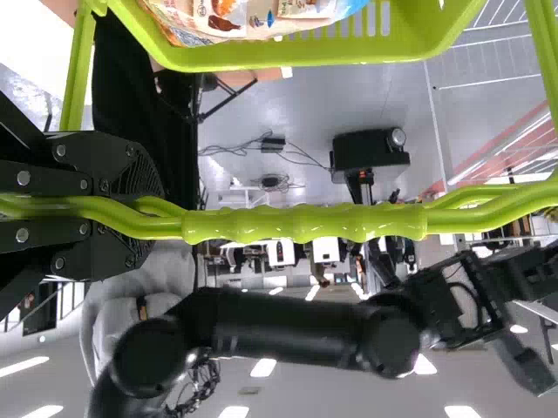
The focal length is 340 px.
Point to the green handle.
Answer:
[305,223]

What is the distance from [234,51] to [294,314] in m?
0.31

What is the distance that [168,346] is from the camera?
365mm

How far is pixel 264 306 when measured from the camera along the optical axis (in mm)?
395

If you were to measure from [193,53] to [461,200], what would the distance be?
349mm

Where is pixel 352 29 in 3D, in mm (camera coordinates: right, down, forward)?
(82, -195, 375)

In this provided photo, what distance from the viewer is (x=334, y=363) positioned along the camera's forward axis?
0.39 meters

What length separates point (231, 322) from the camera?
383 millimetres

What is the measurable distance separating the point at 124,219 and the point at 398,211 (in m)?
0.12

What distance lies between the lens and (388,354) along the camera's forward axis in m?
0.36

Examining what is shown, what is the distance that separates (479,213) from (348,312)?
0.877ft

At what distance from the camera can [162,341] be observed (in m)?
0.36

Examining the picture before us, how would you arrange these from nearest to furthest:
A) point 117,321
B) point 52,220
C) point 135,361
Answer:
point 52,220
point 135,361
point 117,321

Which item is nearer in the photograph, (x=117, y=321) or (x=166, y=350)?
(x=166, y=350)

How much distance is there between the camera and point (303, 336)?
378mm

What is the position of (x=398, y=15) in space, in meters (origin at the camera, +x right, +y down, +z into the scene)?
(0.129, -0.206, 0.367)

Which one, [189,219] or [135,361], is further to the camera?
[135,361]

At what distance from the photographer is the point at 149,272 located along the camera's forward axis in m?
1.15
